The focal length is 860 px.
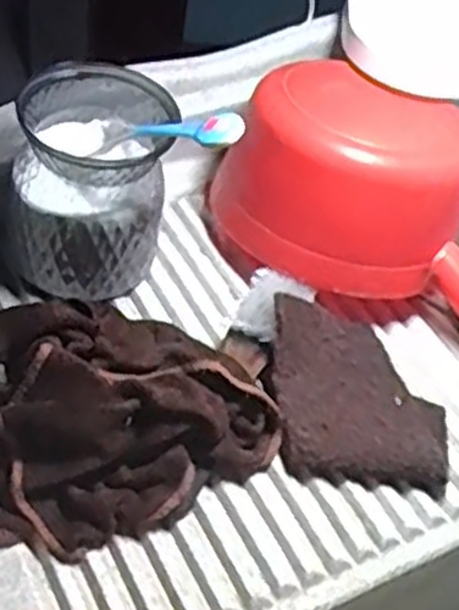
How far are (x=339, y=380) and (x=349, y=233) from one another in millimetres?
97

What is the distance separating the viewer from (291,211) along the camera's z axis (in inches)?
23.34

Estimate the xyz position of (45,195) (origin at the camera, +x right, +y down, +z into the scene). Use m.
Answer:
(-0.114, -0.068, 0.525)

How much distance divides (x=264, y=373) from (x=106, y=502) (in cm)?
14.0

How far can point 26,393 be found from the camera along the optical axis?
47.4 centimetres

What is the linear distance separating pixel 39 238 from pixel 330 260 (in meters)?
0.20

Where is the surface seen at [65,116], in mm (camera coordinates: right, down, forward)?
(-109, -126, 562)

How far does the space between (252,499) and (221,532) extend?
0.101ft

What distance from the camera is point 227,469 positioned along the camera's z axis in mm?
510

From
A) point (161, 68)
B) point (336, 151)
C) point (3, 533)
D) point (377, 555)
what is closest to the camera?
point (3, 533)

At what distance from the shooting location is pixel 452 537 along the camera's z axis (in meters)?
0.54

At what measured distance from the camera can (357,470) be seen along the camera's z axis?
53.3cm

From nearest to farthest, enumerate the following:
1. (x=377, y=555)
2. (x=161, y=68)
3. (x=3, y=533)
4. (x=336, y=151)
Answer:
(x=3, y=533), (x=377, y=555), (x=336, y=151), (x=161, y=68)

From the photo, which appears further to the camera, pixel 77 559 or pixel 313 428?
pixel 313 428

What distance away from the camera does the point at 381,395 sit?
1.868 feet

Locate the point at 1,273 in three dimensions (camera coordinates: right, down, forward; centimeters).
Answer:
(-15.3, -2.1, 56.7)

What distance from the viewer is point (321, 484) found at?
534 millimetres

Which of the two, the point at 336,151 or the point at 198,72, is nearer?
the point at 336,151

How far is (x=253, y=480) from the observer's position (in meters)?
0.52

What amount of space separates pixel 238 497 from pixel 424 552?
112 millimetres

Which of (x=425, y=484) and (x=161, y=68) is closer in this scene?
(x=425, y=484)

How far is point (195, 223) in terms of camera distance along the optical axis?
662 millimetres
